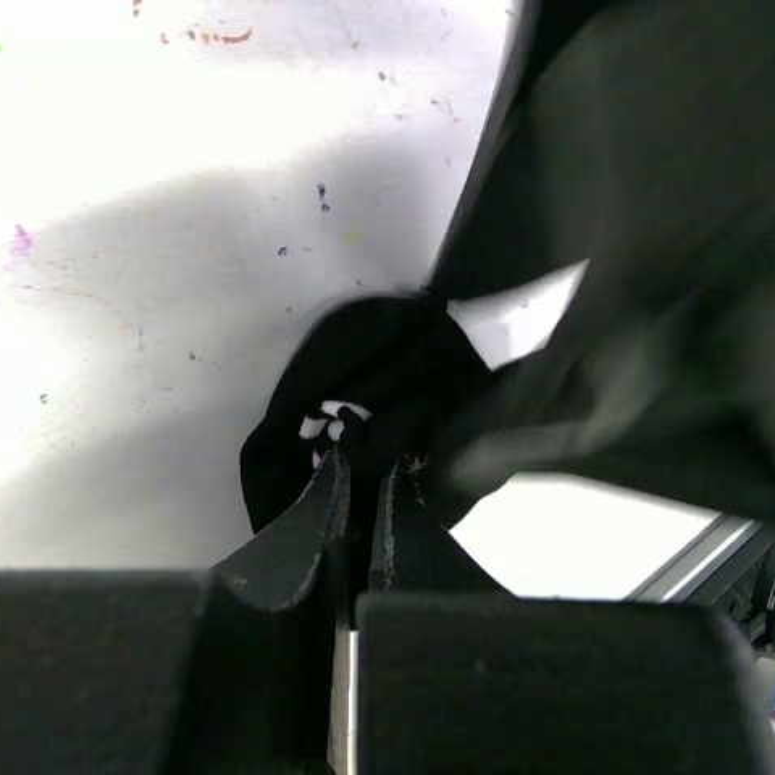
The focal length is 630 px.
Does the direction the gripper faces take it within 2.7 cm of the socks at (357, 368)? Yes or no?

yes

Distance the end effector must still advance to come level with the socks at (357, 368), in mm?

Roughly 18 mm.

